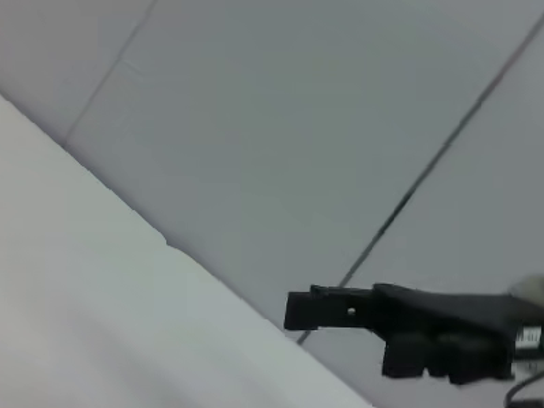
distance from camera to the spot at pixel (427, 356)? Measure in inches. It's roughly 18.5 in from the lens.
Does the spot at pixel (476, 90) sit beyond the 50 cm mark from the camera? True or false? true
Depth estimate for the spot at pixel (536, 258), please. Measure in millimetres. Its depth is about 792 mm.
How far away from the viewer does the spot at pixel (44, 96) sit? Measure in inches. Estimated at 38.4 in.
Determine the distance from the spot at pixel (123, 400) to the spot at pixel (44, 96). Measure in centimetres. 53.6 cm
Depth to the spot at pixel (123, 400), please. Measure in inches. 21.2 in from the camera.
